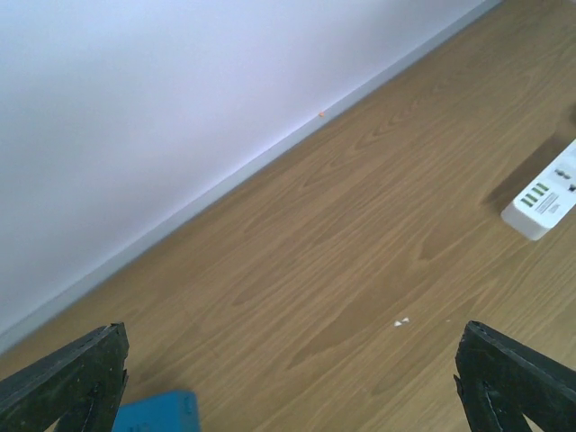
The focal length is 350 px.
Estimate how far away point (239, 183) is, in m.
0.48
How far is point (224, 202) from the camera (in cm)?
46.8
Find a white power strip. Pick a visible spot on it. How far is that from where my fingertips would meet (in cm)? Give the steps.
Where the fingertips would meet: pixel (289, 346), depth ≈ 9.5 cm
White power strip: pixel (544, 202), depth ≈ 39.8 cm
Ahead = object depth − fingertip depth = 39.8 − 9.5 = 30.3 cm
Right of the fingertips ≈ 29.3 cm
Down from the fingertips ≈ -5.4 cm
Distance = √(ahead² + right² + down²) = √(30.3² + 29.3² + (-5.4)²) = 42.5 cm
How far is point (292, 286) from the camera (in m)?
0.41
